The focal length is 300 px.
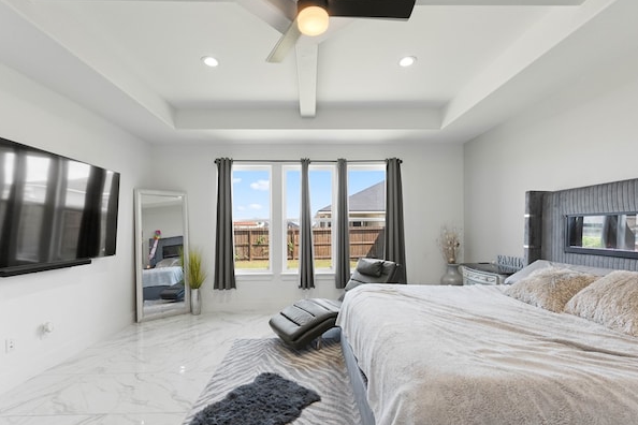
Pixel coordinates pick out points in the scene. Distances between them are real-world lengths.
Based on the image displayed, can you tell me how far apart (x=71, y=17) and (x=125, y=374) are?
2765 mm

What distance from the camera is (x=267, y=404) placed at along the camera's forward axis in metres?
2.04

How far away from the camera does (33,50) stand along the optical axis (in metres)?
2.12

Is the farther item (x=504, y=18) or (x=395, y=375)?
(x=504, y=18)

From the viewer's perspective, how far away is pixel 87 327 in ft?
10.3

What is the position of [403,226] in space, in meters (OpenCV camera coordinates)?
(1.26, 0.22, 4.47)

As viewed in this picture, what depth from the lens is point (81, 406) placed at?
2.09 m

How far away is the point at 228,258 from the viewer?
4381 mm

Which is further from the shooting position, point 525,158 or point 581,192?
point 525,158

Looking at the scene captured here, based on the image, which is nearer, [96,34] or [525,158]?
[96,34]

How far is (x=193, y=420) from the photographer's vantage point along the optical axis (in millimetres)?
1889

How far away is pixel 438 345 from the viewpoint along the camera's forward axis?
131cm

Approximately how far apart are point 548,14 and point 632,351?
2.15 meters

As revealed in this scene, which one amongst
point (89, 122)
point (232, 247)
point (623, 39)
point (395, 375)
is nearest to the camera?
point (395, 375)

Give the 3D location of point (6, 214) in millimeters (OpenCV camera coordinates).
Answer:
(-2288, 12, 2212)

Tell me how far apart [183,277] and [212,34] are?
324cm

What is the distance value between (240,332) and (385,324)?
2.47 metres

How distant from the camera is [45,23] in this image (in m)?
1.93

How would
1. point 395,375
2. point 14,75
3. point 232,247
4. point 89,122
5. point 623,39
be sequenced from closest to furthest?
point 395,375, point 623,39, point 14,75, point 89,122, point 232,247

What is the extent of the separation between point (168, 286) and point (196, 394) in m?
2.33

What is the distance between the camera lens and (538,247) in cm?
289

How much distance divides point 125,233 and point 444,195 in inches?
177

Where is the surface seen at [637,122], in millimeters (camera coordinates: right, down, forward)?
(2274, -639, 2160)
